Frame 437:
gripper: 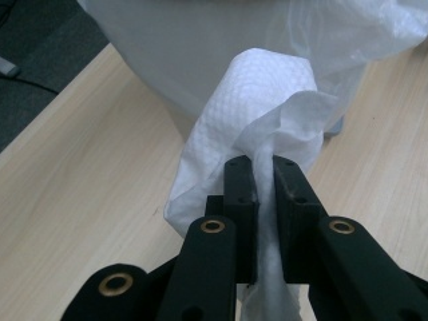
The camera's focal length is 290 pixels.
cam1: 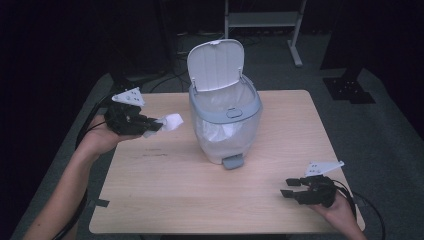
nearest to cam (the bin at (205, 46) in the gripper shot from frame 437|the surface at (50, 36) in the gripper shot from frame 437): the bin at (205, 46) in the gripper shot from frame 437
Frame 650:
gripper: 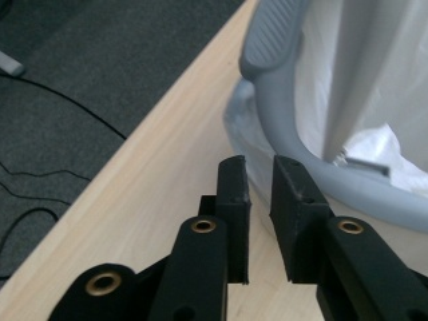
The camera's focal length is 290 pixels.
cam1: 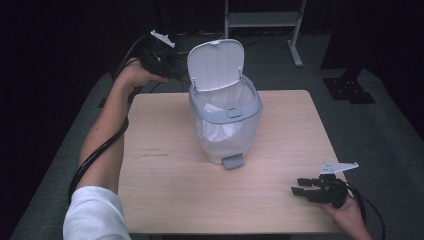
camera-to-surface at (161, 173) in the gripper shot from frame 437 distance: 0.38 m
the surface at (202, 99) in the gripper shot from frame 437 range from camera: 0.23 m
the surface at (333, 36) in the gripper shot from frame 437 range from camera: 0.16 m
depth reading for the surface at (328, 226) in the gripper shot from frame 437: 0.07 m
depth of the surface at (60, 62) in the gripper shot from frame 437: 1.51 m
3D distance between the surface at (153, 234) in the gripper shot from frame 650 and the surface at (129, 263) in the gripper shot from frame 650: 0.04 m
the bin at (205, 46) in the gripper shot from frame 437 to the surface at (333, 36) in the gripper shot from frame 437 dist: 0.08 m
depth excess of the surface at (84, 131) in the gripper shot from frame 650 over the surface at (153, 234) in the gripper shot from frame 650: 0.88 m
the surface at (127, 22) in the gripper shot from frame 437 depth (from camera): 0.19 m
